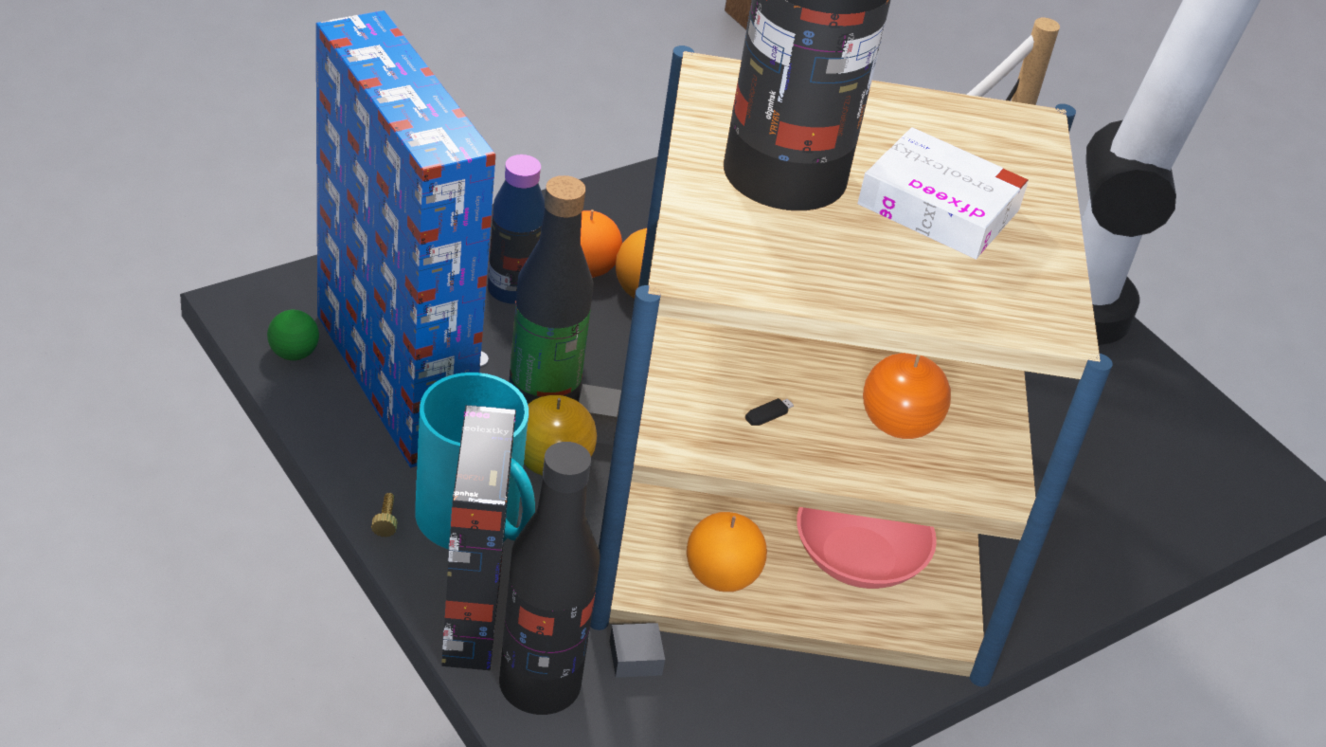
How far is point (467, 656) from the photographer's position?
1.33m

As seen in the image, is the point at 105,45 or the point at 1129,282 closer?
the point at 1129,282

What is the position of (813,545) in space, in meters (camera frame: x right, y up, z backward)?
(0.117, -0.134, -1.431)

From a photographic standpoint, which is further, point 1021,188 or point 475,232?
point 475,232

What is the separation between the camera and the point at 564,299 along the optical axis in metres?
1.43

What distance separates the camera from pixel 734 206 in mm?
1247

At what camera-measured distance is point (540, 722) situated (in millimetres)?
1310

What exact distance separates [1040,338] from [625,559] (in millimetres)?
392

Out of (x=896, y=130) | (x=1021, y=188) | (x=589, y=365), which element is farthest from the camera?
(x=589, y=365)

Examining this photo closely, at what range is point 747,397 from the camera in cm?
133.6

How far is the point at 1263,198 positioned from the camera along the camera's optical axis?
3058 mm

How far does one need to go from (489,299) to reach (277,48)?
1539 mm

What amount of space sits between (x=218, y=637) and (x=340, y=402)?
712 millimetres

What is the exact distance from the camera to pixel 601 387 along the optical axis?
5.014ft

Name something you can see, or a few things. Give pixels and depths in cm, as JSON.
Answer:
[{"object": "block", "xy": [601, 409], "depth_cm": 150.8}, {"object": "box", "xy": [942, 192], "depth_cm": 124.0}]

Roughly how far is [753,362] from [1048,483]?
0.24 meters

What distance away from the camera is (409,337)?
139.6 centimetres

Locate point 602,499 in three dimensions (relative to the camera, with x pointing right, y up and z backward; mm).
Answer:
(-48, -101, -1479)
